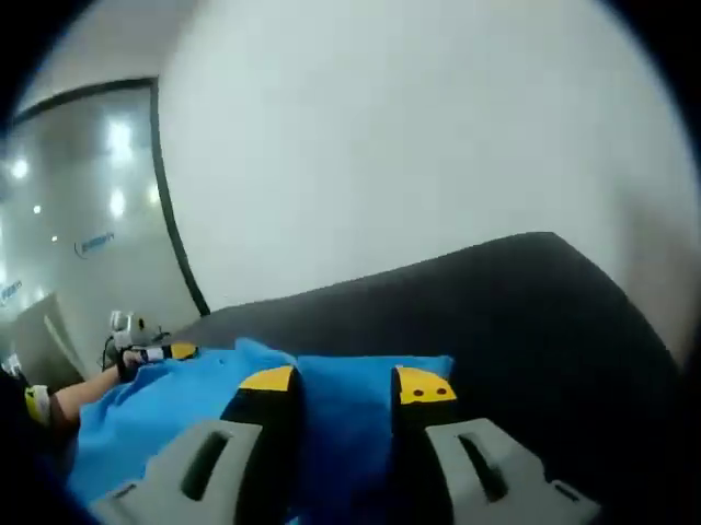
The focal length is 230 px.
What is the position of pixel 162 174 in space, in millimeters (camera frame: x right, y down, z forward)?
(-970, -453, 835)

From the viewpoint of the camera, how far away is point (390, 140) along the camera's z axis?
356 mm

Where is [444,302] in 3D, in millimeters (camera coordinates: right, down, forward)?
(91, 39, 208)

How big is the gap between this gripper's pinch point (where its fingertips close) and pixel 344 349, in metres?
0.08

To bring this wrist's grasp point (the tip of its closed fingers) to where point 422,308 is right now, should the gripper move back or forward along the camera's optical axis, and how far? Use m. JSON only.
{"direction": "forward", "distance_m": 0.088}

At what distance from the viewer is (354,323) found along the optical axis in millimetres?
252

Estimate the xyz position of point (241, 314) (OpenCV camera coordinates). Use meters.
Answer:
(-0.298, 0.145, 0.574)

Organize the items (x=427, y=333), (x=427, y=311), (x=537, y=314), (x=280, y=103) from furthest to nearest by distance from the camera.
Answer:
(x=280, y=103)
(x=427, y=311)
(x=427, y=333)
(x=537, y=314)

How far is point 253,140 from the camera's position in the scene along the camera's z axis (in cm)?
49.4

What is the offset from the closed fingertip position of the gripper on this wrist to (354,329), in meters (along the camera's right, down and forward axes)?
(-0.007, 0.017, 0.109)

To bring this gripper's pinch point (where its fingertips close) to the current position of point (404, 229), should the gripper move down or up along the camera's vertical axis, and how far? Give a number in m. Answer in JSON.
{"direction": "up", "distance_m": 0.114}

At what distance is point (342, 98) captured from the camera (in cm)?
36.2

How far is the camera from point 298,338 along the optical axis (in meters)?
0.27

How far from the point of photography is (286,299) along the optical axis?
1.772 feet

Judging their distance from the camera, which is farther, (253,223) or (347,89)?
(253,223)

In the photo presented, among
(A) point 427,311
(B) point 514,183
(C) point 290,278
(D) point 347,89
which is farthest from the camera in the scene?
(C) point 290,278

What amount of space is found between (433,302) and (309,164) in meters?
0.37

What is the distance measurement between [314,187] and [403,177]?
188 mm

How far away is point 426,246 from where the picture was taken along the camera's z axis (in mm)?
394

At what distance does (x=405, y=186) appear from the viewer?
0.38 meters

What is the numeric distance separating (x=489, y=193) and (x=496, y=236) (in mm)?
74

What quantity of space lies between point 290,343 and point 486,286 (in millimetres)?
230

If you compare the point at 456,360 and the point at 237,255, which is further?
the point at 237,255

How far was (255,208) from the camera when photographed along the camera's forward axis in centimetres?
56.5

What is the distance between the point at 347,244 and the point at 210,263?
0.64m

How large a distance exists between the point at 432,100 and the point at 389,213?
0.22 m

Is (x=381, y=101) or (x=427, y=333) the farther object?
(x=381, y=101)
